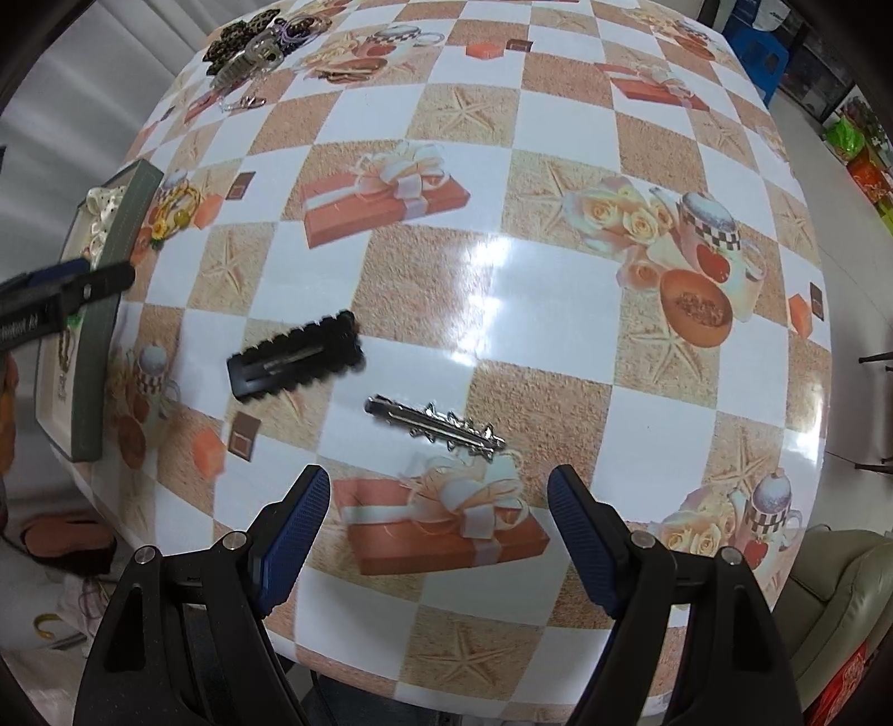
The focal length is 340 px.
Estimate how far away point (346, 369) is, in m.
0.167
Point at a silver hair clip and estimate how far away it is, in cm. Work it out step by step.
Position in the image: (454, 429)
Opposite edges: (367, 399), (502, 449)
Span in the image = √((502 - 367)² + (449 - 399)²) = 144 px
Real span ≈ 6.7 cm
Distance = focal length · real span / span in the image = 340 · 6.7 / 144 = 15.8 cm
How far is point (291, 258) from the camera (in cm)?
17.8
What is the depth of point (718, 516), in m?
0.131
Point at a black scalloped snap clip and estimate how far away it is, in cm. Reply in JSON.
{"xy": [314, 351], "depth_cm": 16.5}
